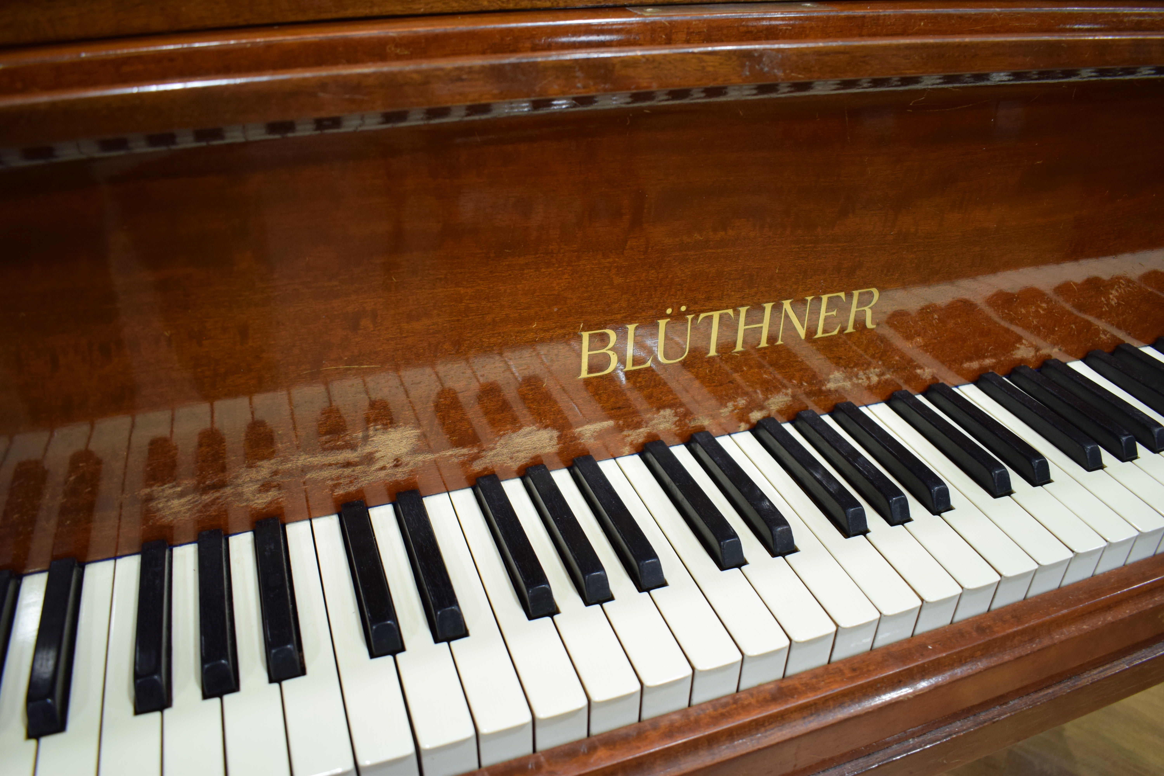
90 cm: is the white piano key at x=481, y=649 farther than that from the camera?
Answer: no
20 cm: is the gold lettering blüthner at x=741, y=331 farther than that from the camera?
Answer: yes
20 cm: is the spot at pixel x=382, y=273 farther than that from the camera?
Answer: yes
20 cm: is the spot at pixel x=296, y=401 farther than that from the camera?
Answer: yes
